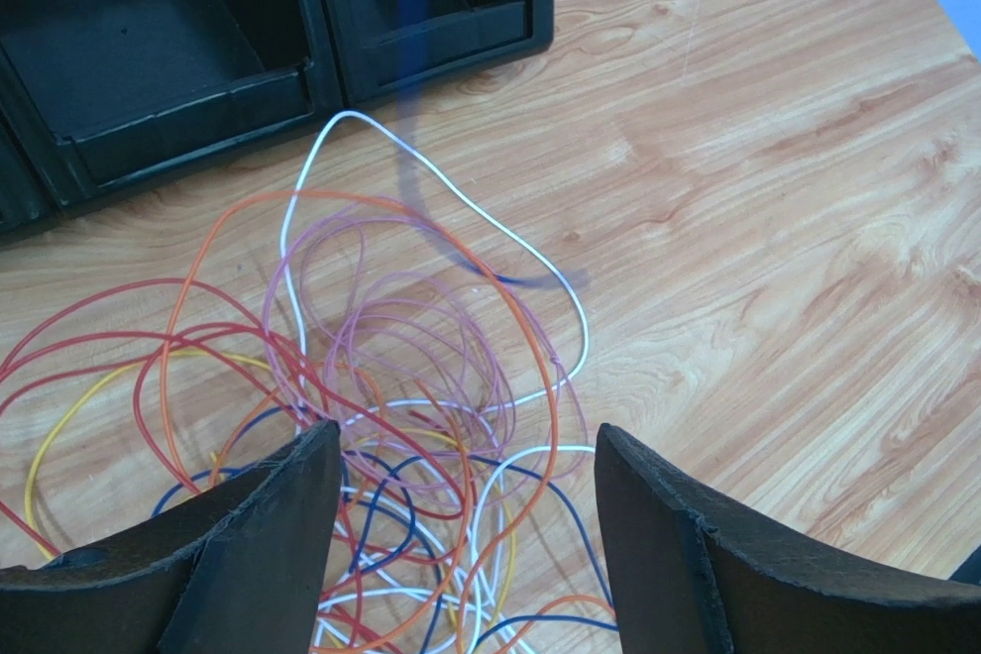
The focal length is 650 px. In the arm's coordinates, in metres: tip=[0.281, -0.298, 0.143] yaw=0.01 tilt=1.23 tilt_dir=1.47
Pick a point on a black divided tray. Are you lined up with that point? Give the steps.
Black divided tray: pixel (18, 107)
Spot straight below the gripper: (378, 507)
Gap right in the picture ~ -0.136 m
Gap up in the picture ~ 0.115 m
Picture right, in the arm's axes = (cos(yaw), sin(yaw)) = (cos(0.01), sin(0.01)) = (1.000, 0.010)
Picture up, in the arm's axes = (-sin(yaw), cos(yaw)) = (-0.010, 1.000)
Move = gap right * picture right + gap up * picture up = -0.136 * (1.000, 0.010) + 0.115 * (-0.010, 1.000) = (-0.137, 0.114) m
New position = tip + move = (0.281, -0.298) + (-0.137, 0.114) = (0.144, -0.184) m
Length of the move = sqrt((-0.137)**2 + 0.114**2) = 0.178 m
Lined up (within 0.02 m)? 0.178 >= 0.02, so no
